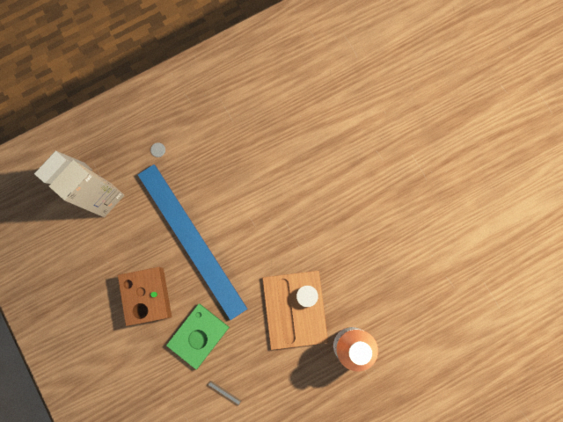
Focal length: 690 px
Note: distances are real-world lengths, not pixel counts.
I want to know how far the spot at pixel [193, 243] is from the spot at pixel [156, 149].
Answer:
17.1 centimetres.
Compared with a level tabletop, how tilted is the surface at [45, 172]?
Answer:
12°.
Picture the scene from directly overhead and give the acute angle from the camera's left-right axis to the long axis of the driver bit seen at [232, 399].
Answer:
32°.
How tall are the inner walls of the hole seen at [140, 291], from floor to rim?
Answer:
0.6 centimetres.
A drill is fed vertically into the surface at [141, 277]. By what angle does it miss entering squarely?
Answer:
0°.
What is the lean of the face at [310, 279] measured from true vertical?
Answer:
90°.
